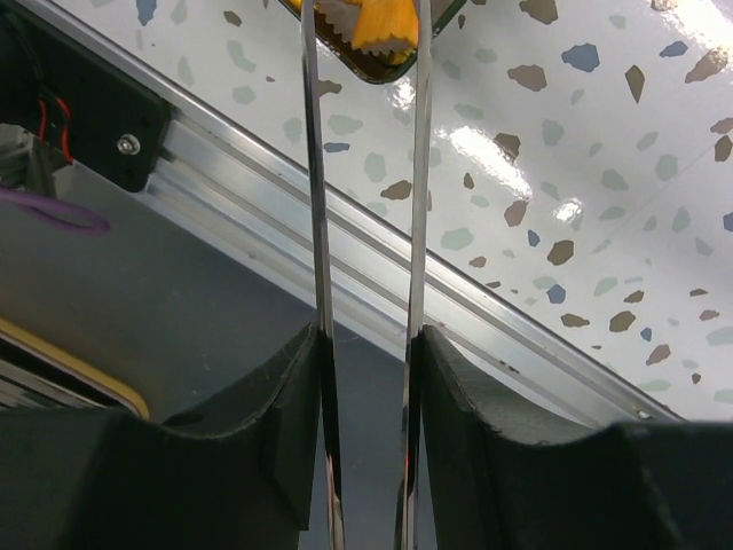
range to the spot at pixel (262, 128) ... 27.5 cm
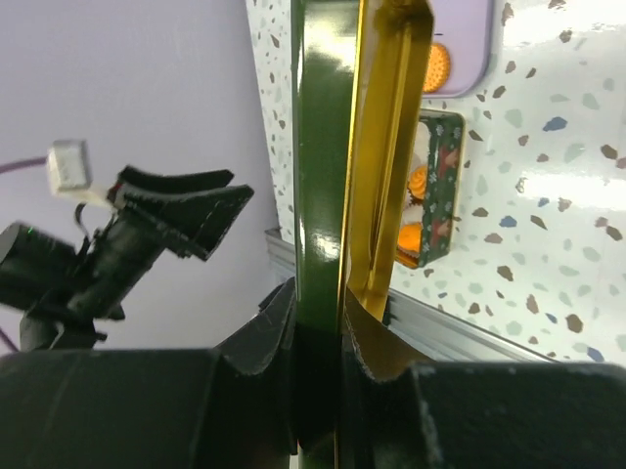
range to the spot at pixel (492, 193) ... 39.5 cm
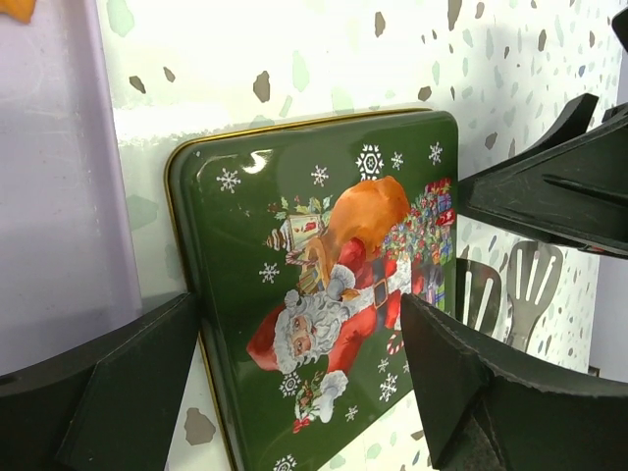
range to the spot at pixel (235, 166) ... 14.1 cm
